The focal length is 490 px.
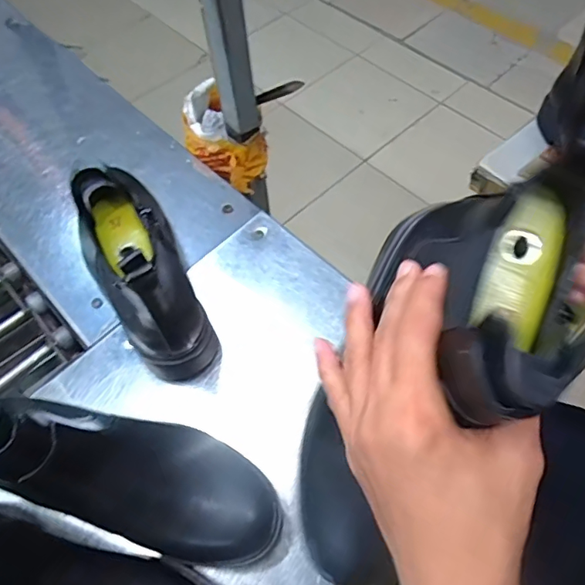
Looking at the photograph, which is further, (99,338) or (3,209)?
(3,209)

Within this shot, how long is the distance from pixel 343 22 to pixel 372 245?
3.282 feet

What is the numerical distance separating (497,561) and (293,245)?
1.169 ft

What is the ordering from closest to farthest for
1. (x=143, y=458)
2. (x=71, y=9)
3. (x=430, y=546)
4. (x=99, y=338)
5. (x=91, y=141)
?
(x=430, y=546) < (x=143, y=458) < (x=99, y=338) < (x=91, y=141) < (x=71, y=9)

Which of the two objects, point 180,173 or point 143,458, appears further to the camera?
point 180,173

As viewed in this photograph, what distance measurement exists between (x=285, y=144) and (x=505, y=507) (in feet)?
5.291

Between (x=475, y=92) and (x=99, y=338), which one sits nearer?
(x=99, y=338)

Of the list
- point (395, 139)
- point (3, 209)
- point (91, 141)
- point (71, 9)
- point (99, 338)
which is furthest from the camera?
point (71, 9)

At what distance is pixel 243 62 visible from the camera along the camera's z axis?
0.496 m

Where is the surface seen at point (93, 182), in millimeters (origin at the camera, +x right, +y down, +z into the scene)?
(-146, -81, 362)

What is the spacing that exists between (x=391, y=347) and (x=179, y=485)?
0.212 meters

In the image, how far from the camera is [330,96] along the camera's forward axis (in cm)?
171.3

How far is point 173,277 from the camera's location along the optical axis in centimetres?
39.2

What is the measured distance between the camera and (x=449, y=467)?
0.212 m

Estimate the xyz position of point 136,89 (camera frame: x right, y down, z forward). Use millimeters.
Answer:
(-635, -823, 2005)

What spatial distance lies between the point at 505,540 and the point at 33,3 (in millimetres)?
2260

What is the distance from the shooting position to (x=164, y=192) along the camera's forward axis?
57.3 centimetres

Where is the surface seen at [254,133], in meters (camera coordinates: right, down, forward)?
(-0.045, -0.186, 0.576)

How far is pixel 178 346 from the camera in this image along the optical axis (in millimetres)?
408

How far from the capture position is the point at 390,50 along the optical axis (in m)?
1.848

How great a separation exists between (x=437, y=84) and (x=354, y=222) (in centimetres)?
60.1

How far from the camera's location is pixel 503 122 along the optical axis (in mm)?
1668

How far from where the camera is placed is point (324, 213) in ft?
5.291
